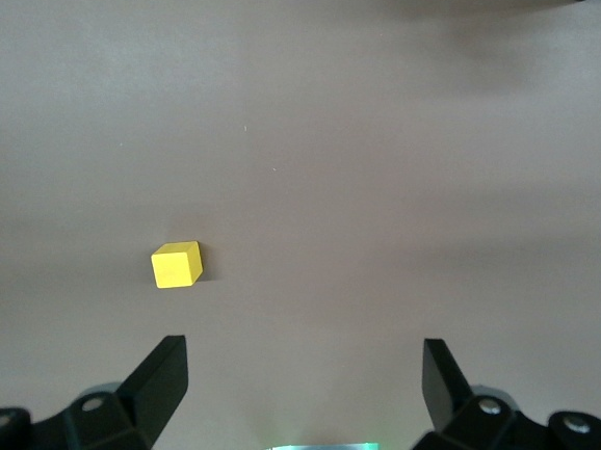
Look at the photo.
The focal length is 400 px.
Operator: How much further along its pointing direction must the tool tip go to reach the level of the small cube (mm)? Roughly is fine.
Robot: 363 mm
